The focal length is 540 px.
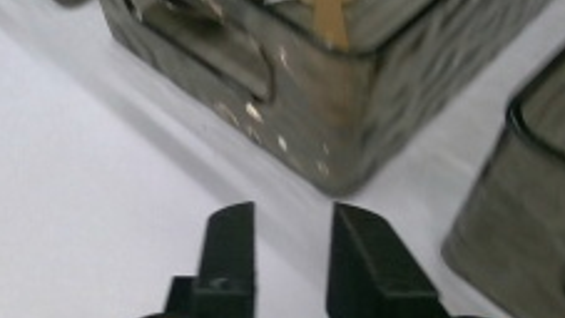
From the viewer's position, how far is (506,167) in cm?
14.1

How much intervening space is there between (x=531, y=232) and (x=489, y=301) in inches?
1.85

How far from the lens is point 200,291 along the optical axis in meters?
0.07

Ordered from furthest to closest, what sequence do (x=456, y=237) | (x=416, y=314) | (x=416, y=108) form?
1. (x=416, y=108)
2. (x=456, y=237)
3. (x=416, y=314)

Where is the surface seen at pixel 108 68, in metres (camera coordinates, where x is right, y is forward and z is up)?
(-0.083, 0.257, 0.043)

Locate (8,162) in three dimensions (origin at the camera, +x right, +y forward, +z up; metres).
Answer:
(-0.120, 0.229, -0.001)

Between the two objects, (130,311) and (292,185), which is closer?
(130,311)

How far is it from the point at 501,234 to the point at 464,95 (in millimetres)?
92

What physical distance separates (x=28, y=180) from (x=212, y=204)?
0.270 feet

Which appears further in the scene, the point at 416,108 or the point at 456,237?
the point at 416,108

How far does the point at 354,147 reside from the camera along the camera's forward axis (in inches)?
7.31

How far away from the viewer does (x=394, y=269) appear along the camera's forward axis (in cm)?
8.0

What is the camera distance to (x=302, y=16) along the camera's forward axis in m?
0.27

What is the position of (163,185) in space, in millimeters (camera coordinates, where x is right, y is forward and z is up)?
(-49, 218, -11)

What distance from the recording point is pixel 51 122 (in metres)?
0.24

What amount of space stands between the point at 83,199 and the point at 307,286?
9.8cm

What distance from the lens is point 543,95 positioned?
0.14m

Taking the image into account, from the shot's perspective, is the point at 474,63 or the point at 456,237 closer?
the point at 456,237

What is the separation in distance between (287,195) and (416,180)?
0.165 ft

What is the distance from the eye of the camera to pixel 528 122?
0.14m

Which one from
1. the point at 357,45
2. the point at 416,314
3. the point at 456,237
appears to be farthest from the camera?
the point at 357,45

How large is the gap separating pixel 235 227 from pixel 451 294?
0.12 meters

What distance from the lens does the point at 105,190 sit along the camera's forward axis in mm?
218
